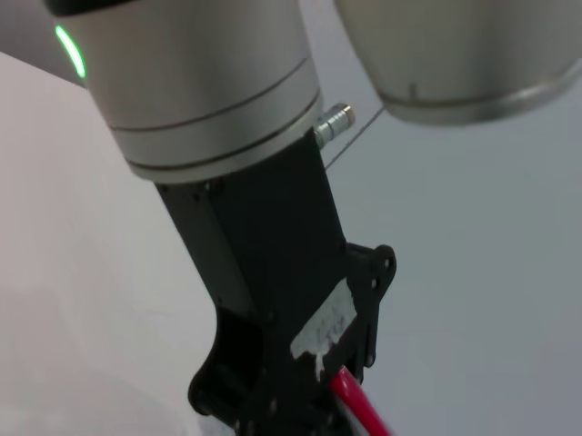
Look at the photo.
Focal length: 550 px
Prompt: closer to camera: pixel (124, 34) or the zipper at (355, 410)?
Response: Pixel (124, 34) is in front.

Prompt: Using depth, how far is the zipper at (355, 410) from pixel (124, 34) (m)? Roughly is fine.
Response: 0.09 metres or so.

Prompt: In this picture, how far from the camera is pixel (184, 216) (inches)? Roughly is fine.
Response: The camera is 4 inches from pixel (184, 216).

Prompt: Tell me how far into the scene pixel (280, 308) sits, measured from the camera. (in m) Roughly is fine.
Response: It's roughly 0.11 metres from the lens.

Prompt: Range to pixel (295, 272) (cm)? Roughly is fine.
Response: Depth: 11 centimetres.

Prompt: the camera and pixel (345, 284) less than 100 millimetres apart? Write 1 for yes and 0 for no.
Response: 0

